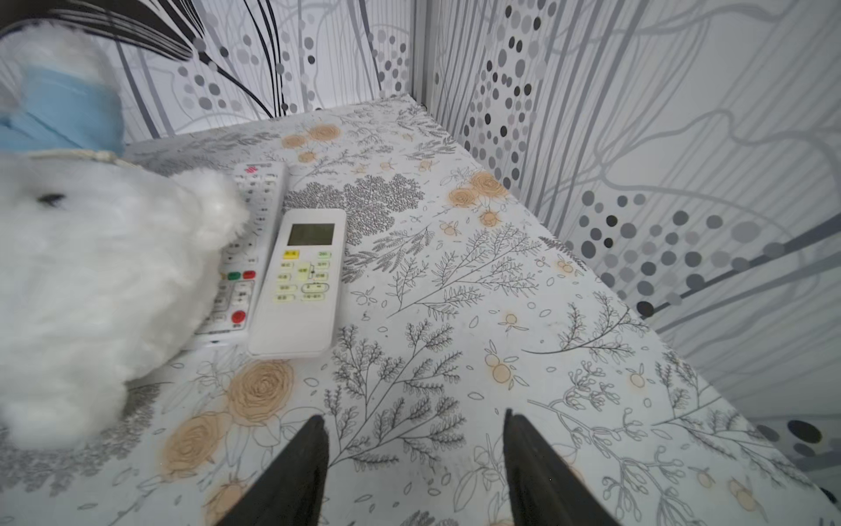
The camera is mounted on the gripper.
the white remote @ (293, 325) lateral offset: 83 mm left.
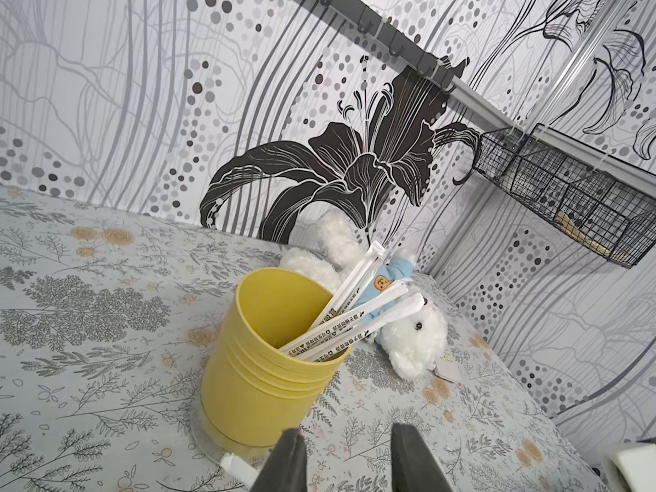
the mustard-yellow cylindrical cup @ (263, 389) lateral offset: 66 mm left.
